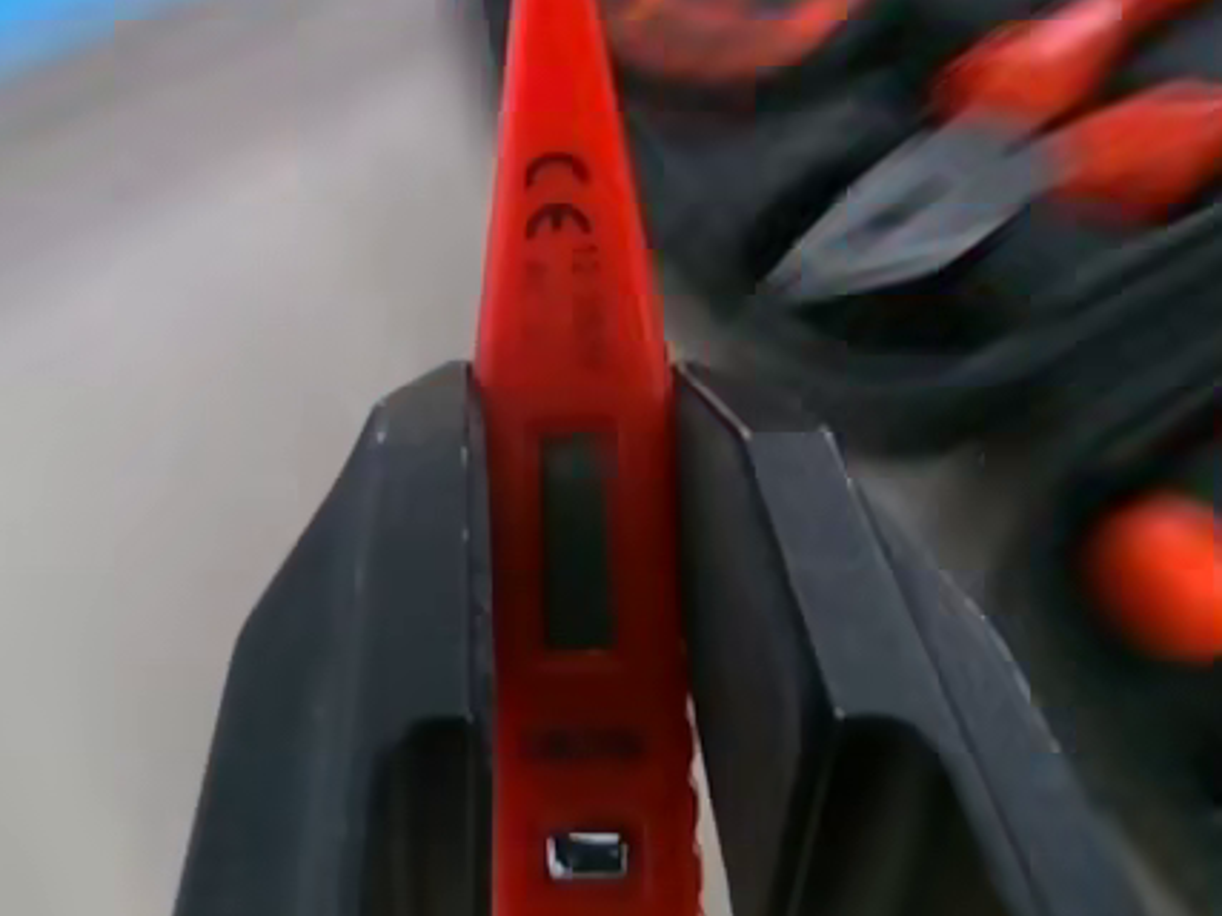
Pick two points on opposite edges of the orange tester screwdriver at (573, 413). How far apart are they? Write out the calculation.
True size ≈ 1.5 cm
Endpoints: (483, 416), (672, 411)
Size in pixels = √((672 − 483)² + (416 − 411)²) = 189 px
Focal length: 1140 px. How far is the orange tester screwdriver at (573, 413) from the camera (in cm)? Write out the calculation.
Depth = focal length × true size ÷ size in pixels = 1140 × 1.5 ÷ 189 = 9.0 cm
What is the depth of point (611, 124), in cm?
9.8
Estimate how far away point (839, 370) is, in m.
0.160
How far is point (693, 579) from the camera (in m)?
0.084
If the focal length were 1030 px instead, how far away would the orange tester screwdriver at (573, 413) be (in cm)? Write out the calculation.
Depth = focal length × true size ÷ size in pixels = 1030 × 1.5 ÷ 189 = 8.2 cm
